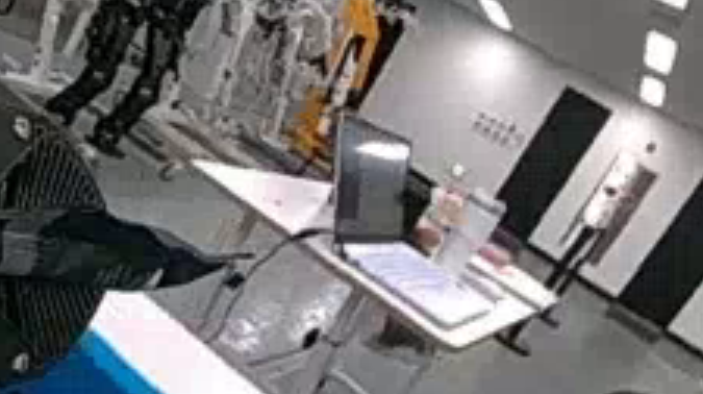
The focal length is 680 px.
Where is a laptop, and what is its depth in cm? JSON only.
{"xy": [373, 154], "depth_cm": 130.5}
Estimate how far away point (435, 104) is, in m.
8.689
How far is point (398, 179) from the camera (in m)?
1.442
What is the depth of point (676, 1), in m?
5.139
